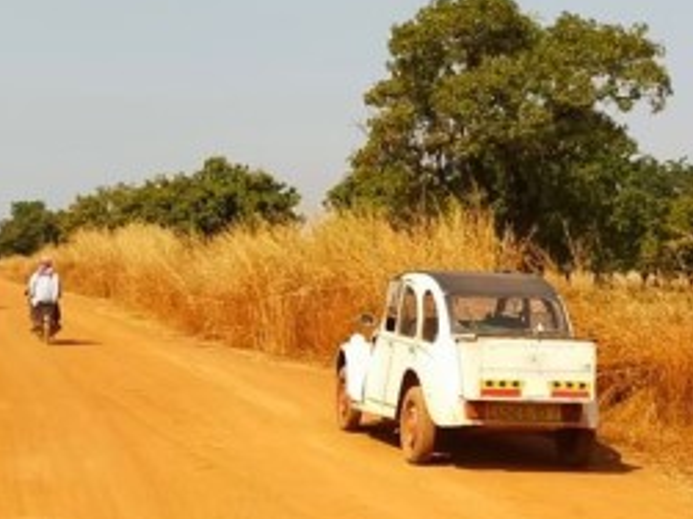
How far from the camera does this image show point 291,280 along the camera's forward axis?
2402 centimetres

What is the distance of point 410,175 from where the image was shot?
35010mm

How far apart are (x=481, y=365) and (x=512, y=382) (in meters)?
0.32

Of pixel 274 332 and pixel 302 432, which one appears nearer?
pixel 302 432

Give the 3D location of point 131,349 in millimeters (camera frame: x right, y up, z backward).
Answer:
(-4308, -1792, -24611)

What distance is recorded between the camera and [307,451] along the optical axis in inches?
483

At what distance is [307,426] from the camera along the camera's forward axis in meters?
14.2

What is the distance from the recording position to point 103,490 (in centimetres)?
982

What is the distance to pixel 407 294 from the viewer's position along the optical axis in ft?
43.5

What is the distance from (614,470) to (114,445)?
4840 mm

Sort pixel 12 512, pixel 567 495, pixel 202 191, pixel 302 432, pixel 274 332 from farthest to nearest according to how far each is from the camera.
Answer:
1. pixel 202 191
2. pixel 274 332
3. pixel 302 432
4. pixel 567 495
5. pixel 12 512

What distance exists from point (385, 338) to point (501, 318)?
1342 mm

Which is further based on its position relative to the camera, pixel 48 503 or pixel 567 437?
pixel 567 437

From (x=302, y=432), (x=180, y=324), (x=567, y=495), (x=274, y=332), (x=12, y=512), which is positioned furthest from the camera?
(x=180, y=324)

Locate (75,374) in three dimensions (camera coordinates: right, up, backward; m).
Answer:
(-4.28, -1.81, -19.39)

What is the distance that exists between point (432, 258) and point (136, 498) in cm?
1101

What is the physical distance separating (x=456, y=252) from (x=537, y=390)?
812 cm

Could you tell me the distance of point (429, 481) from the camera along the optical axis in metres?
10.9

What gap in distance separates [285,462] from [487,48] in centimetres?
2552

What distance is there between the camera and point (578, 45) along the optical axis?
112ft

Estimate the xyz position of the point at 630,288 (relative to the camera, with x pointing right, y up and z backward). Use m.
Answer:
(3.74, -0.39, -16.84)

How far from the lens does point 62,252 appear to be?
66080mm

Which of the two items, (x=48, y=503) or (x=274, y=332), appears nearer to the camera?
(x=48, y=503)
